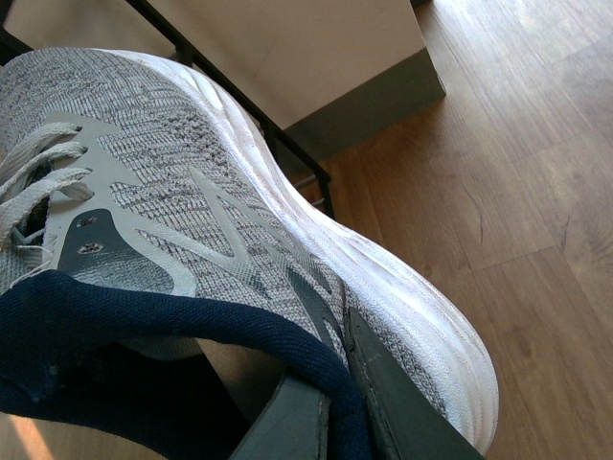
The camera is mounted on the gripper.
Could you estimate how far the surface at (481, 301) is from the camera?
531 mm
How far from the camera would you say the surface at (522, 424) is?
466 mm
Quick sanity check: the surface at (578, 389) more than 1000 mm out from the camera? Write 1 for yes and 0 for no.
0
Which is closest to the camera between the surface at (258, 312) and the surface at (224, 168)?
the surface at (258, 312)
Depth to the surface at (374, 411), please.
67 mm
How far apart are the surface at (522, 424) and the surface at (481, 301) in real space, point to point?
156 mm
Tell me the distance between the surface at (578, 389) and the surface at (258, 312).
534 mm
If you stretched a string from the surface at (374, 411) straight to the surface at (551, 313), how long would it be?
525 mm
